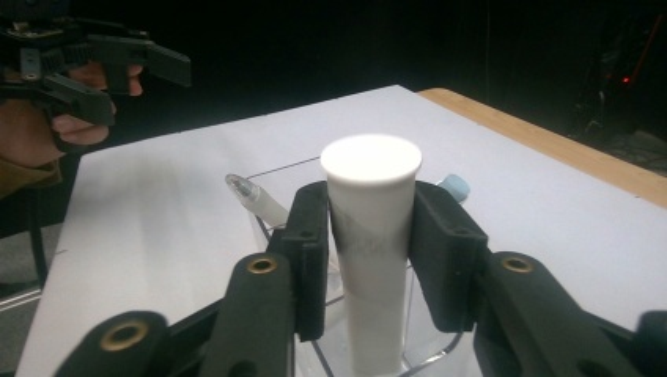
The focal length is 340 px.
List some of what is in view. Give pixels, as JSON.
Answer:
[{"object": "box", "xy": [268, 225]}, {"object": "pale blue-capped pen", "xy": [455, 187]}, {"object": "white tube", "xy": [372, 212]}, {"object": "clear-tipped pen", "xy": [252, 195]}]

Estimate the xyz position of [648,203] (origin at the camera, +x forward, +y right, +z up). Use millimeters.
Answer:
(316, 294, -14)

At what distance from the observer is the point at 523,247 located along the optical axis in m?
0.28

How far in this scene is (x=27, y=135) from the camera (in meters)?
0.29

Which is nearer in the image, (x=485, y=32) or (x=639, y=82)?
(x=485, y=32)

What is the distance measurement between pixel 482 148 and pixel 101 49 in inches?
15.88

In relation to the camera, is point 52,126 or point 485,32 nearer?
point 52,126

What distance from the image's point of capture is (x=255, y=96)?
32.13 inches

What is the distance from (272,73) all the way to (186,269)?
0.65 m

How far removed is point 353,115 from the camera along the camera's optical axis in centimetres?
51.6

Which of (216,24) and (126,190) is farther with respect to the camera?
(216,24)

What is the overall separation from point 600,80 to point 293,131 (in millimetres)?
1846

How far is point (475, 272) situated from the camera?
7.2cm

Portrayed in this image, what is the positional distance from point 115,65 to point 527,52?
1586mm

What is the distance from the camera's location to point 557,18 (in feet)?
4.62

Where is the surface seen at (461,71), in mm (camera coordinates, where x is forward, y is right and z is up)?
(1290, 484, 443)

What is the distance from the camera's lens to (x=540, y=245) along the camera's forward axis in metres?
0.28

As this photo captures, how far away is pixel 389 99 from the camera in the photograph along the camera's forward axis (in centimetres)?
56.9
